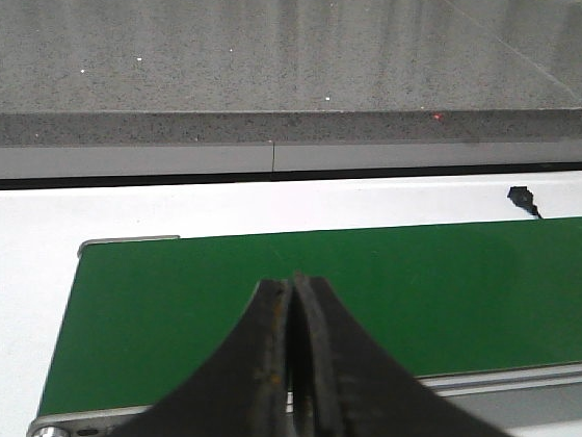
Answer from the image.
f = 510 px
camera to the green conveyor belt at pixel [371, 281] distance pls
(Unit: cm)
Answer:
It's about 39.9cm away.
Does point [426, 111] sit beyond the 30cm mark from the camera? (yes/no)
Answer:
yes
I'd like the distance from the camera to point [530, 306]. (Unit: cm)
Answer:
Looks like 38.6cm.
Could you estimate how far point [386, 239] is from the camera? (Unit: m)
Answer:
About 0.439m.
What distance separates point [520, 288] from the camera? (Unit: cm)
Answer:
Point [520, 288] sits about 40.0cm away.
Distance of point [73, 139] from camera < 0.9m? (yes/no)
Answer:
yes
